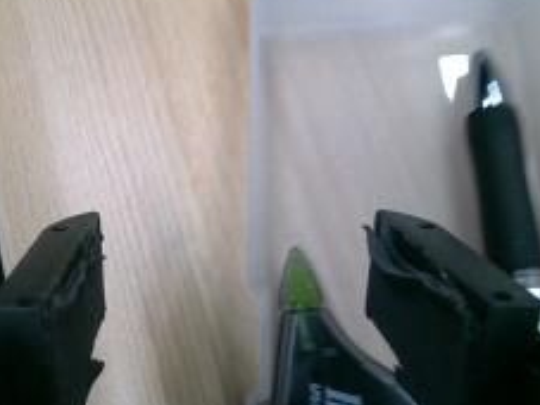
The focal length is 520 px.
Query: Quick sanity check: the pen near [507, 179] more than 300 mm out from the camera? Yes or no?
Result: no
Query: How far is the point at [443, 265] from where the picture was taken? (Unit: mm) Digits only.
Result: 79
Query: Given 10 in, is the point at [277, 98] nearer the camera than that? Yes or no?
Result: yes
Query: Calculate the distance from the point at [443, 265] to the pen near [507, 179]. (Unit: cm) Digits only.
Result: 5.5
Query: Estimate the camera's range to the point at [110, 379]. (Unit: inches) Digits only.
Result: 4.9
